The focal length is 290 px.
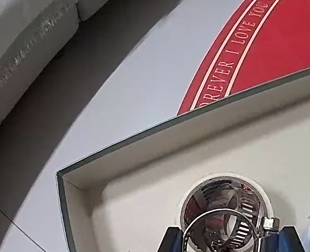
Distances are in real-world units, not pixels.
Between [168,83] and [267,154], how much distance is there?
26.14 inches

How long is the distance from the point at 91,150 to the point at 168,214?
0.622 metres

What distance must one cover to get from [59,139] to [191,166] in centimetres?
70.9

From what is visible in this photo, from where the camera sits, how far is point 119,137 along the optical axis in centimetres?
76.9

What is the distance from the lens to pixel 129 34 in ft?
3.267

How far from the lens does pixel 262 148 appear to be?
18.4 cm

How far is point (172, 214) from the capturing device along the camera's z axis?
17.7 centimetres

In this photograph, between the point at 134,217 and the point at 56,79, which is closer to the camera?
the point at 134,217

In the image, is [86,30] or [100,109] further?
[86,30]

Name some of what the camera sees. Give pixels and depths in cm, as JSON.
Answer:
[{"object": "silver-lined tape roll", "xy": [223, 214], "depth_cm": 13.9}, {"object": "metal hose clamp", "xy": [223, 248], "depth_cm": 13.0}, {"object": "shallow cream tray", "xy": [163, 144], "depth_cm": 18.9}]

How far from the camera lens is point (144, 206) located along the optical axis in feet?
0.608

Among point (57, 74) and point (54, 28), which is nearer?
point (54, 28)

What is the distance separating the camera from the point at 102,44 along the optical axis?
999 mm

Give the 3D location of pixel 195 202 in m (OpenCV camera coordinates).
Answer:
(0.021, 0.041, 0.150)

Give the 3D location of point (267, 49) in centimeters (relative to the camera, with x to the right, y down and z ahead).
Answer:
(9.8, -7.2, 23.7)

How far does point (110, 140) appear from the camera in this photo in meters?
0.771

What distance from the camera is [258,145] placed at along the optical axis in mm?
186

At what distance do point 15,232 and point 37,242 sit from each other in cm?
9.4
